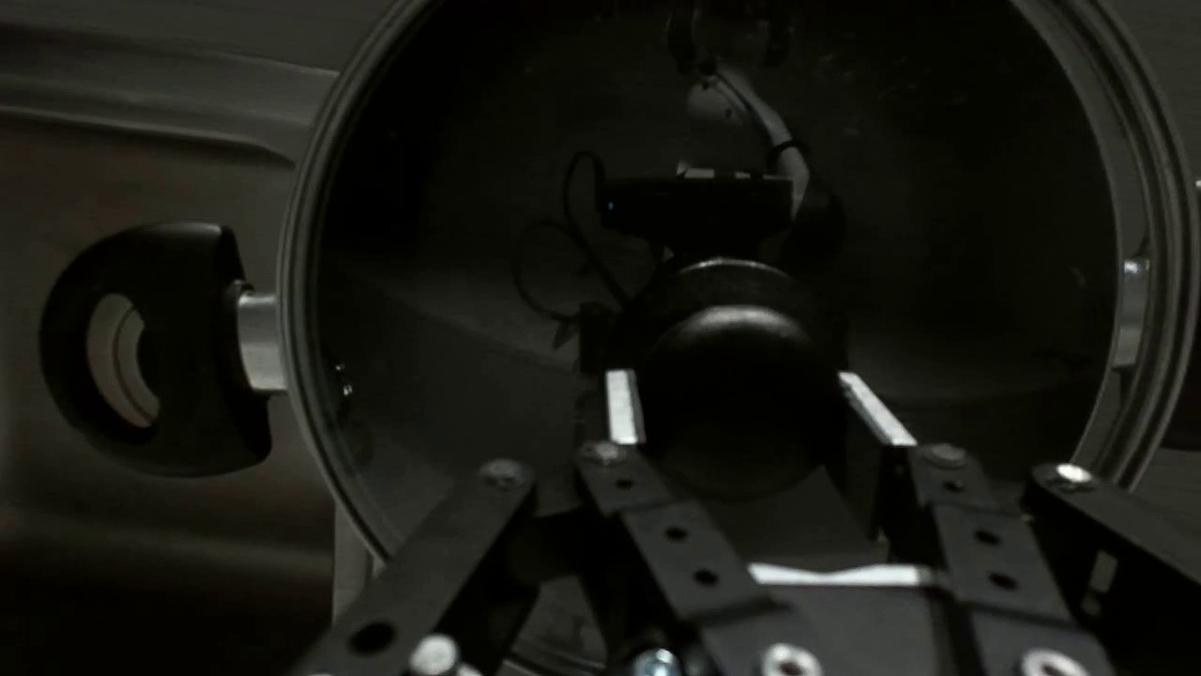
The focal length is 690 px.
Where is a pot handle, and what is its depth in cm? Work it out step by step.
Position in the image: (169, 264)
Edge pixels: (129, 230), (169, 475)
Span in the image = √((169 − 129)² + (475 − 230)²) = 248 px
True span ≈ 7.8 cm
Depth = focal length × true span ÷ span in the image = 690 × 7.8 ÷ 248 = 21.7 cm
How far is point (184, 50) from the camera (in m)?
0.293
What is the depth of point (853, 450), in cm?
15.2
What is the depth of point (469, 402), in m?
0.243
